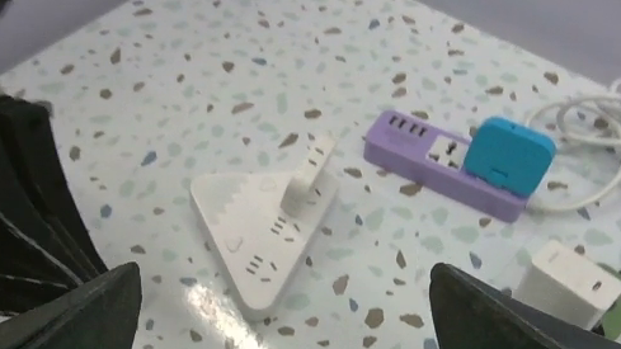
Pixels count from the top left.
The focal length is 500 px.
To drag the charger at column 564, row 284 toward the middle of the image, which side of it do you hold, left or right?
left
Suppose the purple power strip at column 414, row 150 moved straight down the image without any sideways drift. Would it end up in the left half of the frame?
no
Reading the image line by line, starting at the top like a page of text, which of the purple power strip at column 414, row 150 or the white triangular socket block at column 262, row 220 comes later?
the white triangular socket block
Which way, leftward or rightward in the camera's view, must the white triangular socket block at column 262, row 220 be slid to knock into the charger at column 564, row 284?
rightward
For the purple power strip at column 414, row 150 to be kept by the crop, which half of the frame should be trimmed off, right or left?
left
